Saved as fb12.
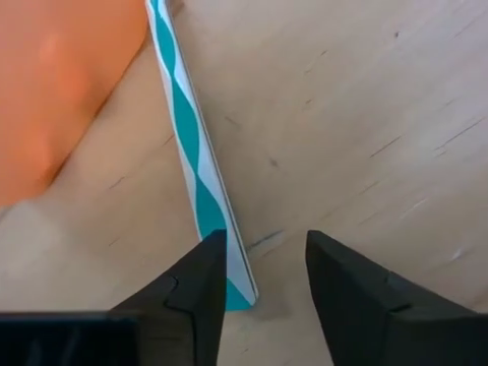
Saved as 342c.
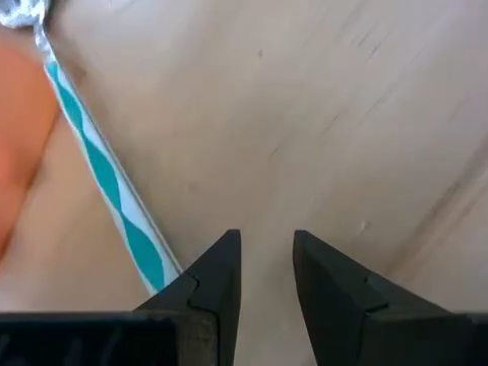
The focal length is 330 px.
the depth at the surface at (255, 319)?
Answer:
0.122m
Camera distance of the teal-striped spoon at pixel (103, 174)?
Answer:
0.126m
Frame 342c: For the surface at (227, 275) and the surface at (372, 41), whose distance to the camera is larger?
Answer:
The surface at (372, 41)
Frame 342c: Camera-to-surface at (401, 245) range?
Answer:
0.109m
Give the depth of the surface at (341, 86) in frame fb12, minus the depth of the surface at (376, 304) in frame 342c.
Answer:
0.047m
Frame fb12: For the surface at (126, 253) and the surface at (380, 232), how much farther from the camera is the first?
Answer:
0.031m
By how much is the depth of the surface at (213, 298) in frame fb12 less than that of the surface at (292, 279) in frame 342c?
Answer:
0.041m
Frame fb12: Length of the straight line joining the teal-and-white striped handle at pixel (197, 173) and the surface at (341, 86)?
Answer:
0.056m
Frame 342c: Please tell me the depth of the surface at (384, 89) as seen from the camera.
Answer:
0.109m
